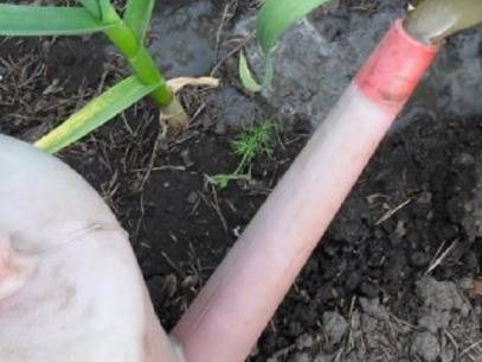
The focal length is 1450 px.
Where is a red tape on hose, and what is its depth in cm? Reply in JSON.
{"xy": [396, 67], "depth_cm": 90.5}
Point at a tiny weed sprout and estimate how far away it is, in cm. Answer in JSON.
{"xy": [248, 153], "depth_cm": 105.0}
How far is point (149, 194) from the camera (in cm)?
105.3
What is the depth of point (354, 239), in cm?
101.5
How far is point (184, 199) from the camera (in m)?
1.05
